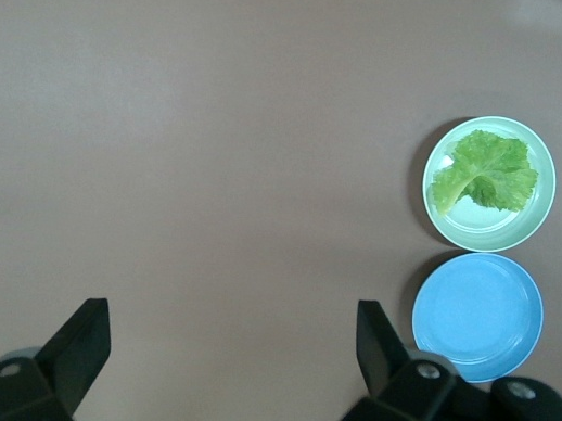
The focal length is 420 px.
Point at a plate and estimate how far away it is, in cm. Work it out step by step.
Location: (479, 306)
Edge pixels: (428, 279), (532, 349)
Apparent size = √((532 − 428)² + (349 − 279)²) = 125 px
Actual size ≈ 19.3 cm
Distance from the camera = focal length × actual size / apparent size = 420 × 19.3 / 125 = 64.8 cm
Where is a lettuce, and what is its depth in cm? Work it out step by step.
Location: (490, 171)
Edge pixels: (435, 174), (532, 168)
Apparent size = √((532 − 435)² + (174 − 168)²) = 97 px
Actual size ≈ 14.3 cm
Distance from the camera = focal length × actual size / apparent size = 420 × 14.3 / 97 = 61.9 cm
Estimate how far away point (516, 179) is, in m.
0.611
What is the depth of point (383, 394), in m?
0.093
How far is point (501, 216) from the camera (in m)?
0.627
